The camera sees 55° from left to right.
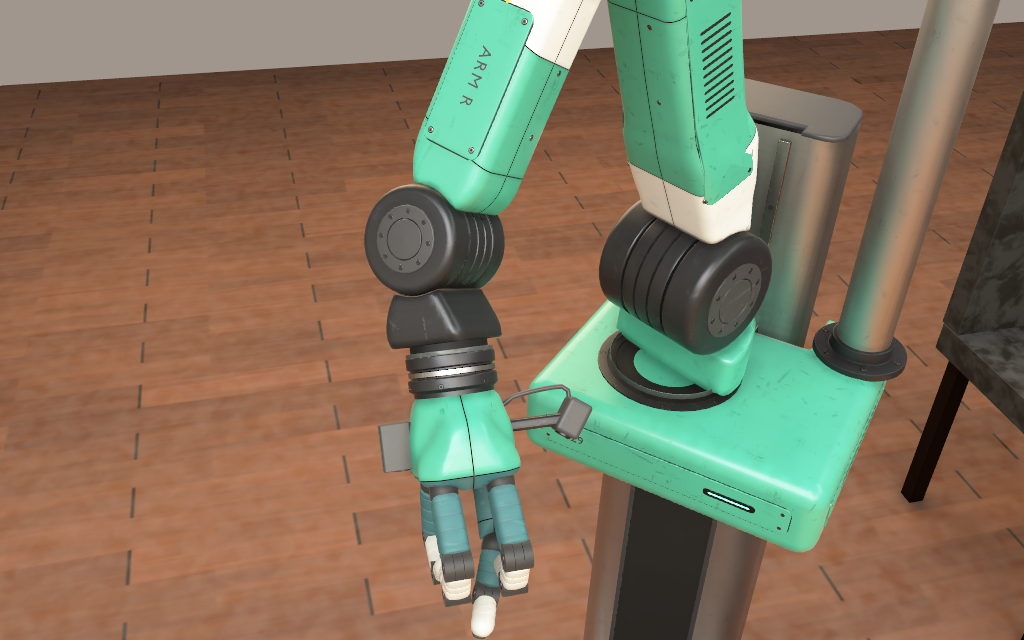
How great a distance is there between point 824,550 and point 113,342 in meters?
1.798

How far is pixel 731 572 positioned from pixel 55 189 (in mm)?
2751

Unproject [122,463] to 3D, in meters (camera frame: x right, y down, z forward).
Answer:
(-0.863, 0.318, 2.170)

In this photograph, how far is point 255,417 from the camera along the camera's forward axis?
7.576ft

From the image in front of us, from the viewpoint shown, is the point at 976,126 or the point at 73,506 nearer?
the point at 73,506

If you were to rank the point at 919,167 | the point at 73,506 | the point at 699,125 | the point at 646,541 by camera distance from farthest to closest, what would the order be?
1. the point at 73,506
2. the point at 646,541
3. the point at 919,167
4. the point at 699,125

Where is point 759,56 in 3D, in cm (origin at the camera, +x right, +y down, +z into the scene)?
(111.6, -118.8, 441.5)

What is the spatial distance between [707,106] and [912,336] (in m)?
2.171

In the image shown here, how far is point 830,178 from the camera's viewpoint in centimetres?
90.0

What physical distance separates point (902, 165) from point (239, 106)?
3.321m

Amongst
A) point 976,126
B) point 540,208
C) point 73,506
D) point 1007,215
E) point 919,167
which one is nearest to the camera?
point 919,167

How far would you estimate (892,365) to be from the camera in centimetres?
94.6

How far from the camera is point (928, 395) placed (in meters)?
2.461

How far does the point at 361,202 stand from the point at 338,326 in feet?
2.267

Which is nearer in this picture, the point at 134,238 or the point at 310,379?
the point at 310,379

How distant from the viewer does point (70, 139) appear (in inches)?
137.39

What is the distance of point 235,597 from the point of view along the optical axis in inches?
74.14

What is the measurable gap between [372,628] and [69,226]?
1.813 m

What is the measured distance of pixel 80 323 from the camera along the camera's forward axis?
2591mm

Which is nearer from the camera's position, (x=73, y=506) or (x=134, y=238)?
(x=73, y=506)

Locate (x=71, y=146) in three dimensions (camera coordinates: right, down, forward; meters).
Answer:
(-1.549, -0.610, 3.444)

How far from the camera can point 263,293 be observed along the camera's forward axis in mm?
2734

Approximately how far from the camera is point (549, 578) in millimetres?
1946
